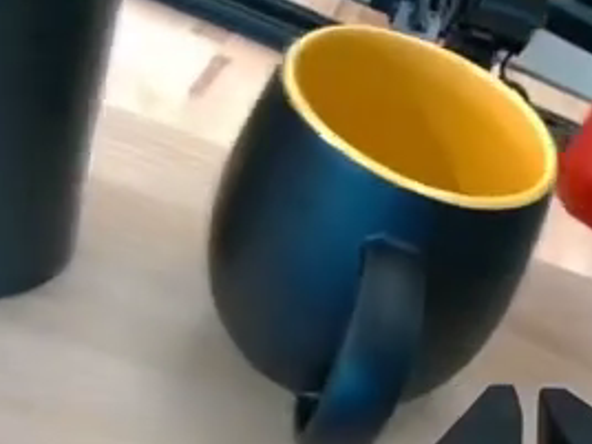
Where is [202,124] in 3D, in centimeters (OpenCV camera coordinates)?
(-6.7, -7.3, 59.2)

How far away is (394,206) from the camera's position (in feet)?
0.59

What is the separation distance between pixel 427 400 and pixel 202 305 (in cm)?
9.1

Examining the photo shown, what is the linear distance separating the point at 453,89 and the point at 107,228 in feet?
0.47

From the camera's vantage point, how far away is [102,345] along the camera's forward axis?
0.834 feet

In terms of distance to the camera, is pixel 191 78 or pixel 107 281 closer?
pixel 107 281

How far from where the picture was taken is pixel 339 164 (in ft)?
0.60

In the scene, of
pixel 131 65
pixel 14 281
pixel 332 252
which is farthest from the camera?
pixel 131 65

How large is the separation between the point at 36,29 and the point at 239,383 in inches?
4.85

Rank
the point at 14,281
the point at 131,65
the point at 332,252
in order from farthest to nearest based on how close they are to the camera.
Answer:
the point at 131,65 > the point at 14,281 > the point at 332,252

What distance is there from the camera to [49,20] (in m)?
0.20

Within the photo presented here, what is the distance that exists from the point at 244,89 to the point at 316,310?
46.6 cm

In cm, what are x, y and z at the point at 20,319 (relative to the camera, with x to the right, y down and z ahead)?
(-8.6, 3.3, 25.6)

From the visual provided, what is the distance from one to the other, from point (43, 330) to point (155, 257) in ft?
0.17

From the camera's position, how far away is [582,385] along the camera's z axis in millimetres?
291

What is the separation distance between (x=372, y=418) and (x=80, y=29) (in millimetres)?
126

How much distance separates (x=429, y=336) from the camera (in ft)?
0.67

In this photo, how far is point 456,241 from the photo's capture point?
186 millimetres

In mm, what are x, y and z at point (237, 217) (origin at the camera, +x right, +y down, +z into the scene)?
(-15, -1, 215)

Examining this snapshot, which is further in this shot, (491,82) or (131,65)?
(131,65)

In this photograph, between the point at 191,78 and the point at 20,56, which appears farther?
the point at 191,78

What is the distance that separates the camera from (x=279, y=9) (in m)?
0.76

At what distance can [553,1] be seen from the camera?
0.91m
